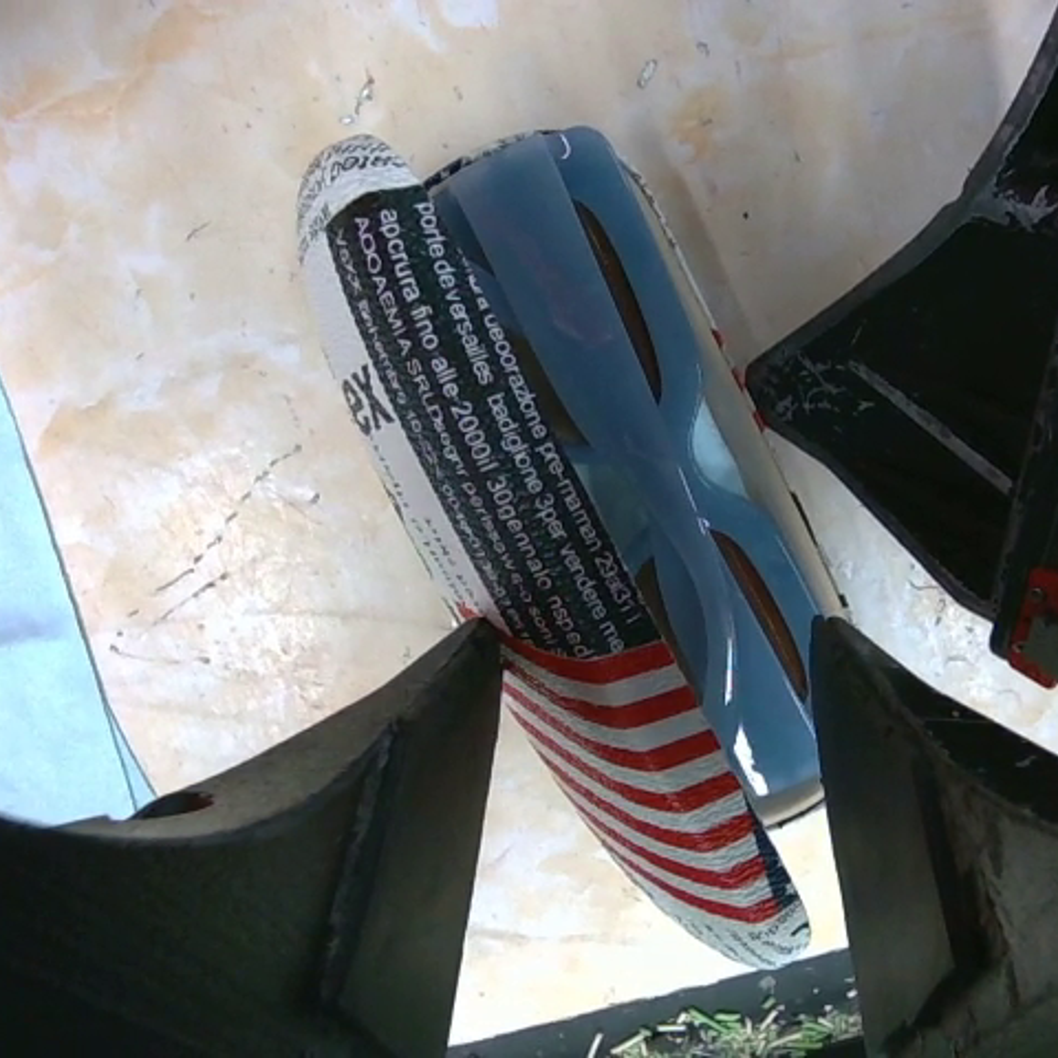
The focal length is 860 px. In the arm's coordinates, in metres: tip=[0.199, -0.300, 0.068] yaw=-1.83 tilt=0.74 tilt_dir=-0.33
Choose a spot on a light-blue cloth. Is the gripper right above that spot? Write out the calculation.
Light-blue cloth: pixel (31, 748)
Going straight down, the gripper lands at: (658, 641)
Error right in the picture ≈ -0.149 m
Error up in the picture ≈ -0.039 m
Picture right, in the arm's axes = (cos(yaw), sin(yaw)) = (cos(-1.83), sin(-1.83)) = (-0.256, -0.967)
Picture up, in the arm's axes = (-sin(yaw), cos(yaw)) = (0.967, -0.256)
Move = error right × picture right + error up × picture up = -0.149 × (-0.256, -0.967) + (-0.039) × (0.967, -0.256) = (0.000, 0.154) m
New position = tip + move = (0.199, -0.300) + (0.000, 0.154) = (0.199, -0.146) m
Length of the move = √(0.000² + 0.154²) = 0.154 m
Lined up (within 0.02 m)? 0.154 ≥ 0.02, so no
